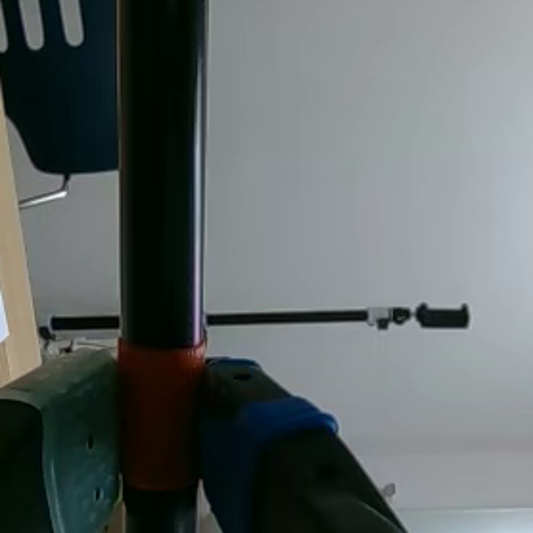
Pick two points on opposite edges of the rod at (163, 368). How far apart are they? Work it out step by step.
Actual size ≈ 1.3 cm
Opposite edges: (117, 368), (202, 368)
Apparent size = 202 - 117 = 85 px
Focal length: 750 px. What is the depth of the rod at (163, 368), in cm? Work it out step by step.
Depth = focal length * actual size / apparent size = 750 * 1.3 / 85 = 11.5 cm
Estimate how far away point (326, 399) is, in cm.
242.3
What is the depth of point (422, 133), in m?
1.512
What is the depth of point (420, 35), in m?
1.335
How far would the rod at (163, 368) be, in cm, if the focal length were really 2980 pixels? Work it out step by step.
Depth = focal length * actual size / apparent size = 2980 * 1.3 / 85 = 45.6 cm
